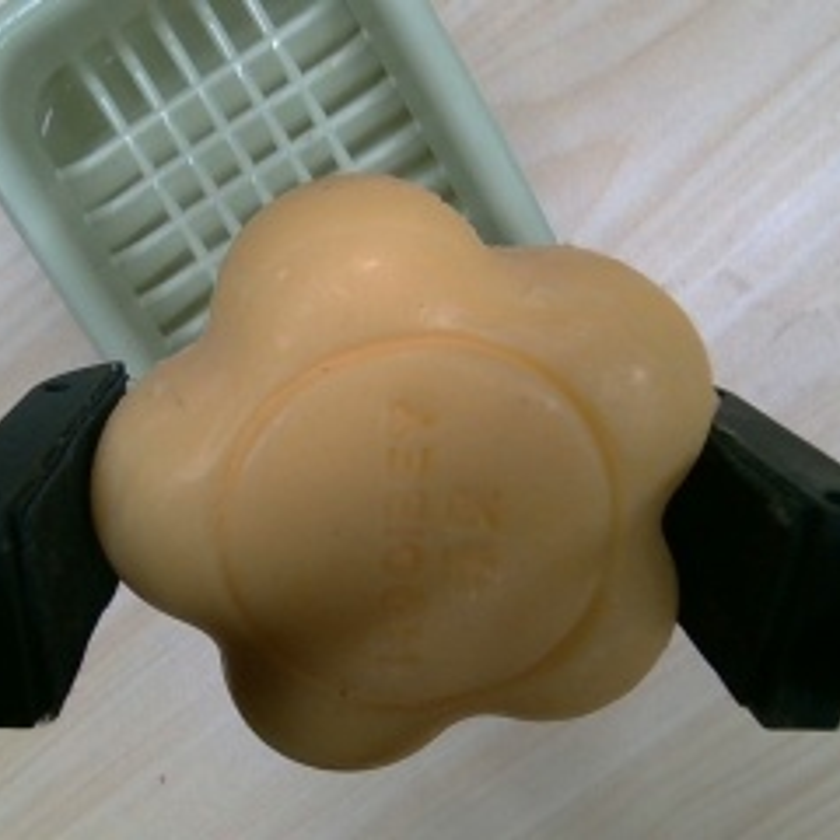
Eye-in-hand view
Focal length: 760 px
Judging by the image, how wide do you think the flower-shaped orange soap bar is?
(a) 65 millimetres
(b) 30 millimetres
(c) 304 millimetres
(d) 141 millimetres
(a) 65 millimetres
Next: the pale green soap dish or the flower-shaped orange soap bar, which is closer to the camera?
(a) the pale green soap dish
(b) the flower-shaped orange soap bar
(b) the flower-shaped orange soap bar
